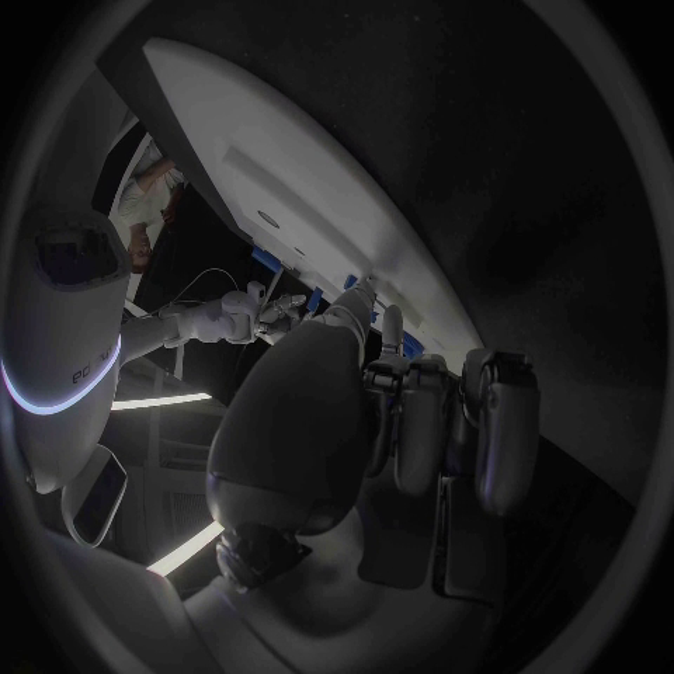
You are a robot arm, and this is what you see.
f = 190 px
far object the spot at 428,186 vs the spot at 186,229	the spot at 186,229
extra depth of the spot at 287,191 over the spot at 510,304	0.026 m
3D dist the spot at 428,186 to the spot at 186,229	1.426 m
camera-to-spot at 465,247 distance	0.064 m
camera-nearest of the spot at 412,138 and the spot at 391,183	the spot at 412,138
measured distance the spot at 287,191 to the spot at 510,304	0.124 m
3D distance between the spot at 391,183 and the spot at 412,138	0.021 m
